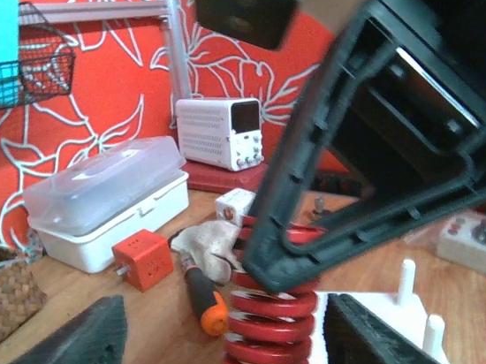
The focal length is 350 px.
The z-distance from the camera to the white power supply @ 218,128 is 28in.
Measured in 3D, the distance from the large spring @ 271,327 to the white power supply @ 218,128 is 25in.
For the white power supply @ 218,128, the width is 6in.
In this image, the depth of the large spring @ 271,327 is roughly 4in.
